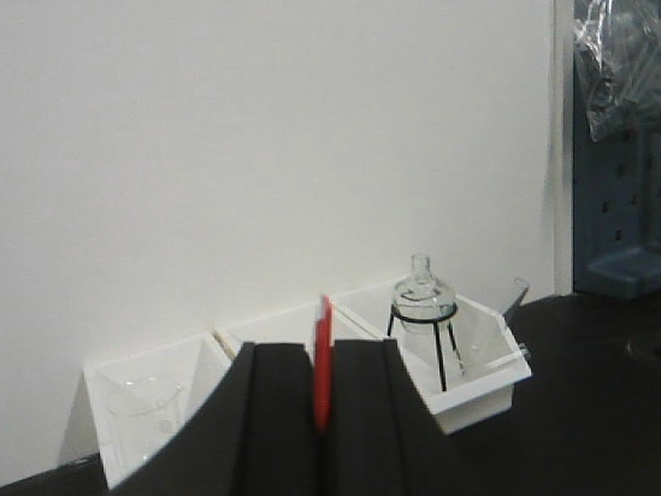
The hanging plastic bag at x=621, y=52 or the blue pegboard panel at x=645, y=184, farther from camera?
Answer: blue pegboard panel
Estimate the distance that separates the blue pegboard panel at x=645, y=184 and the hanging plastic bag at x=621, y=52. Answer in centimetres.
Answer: 26.7
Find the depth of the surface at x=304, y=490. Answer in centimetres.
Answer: 8.2
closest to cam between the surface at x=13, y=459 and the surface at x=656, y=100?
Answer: surface at x=13, y=459
